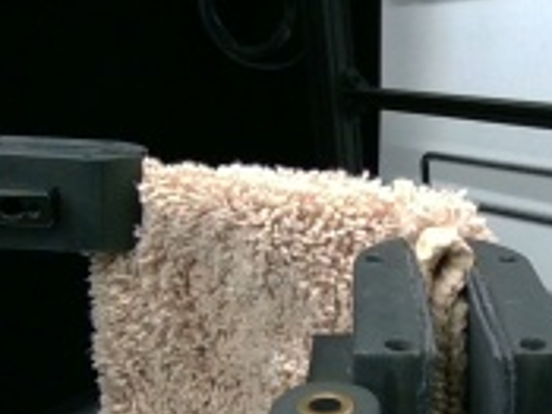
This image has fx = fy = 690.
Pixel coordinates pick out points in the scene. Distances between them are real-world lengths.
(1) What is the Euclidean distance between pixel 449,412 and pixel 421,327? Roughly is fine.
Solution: About 2 cm.
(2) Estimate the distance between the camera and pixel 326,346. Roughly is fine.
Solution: About 9 cm.
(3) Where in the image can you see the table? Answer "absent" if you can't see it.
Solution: absent
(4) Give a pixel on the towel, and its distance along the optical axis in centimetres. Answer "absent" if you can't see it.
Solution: 231,314, 17 cm
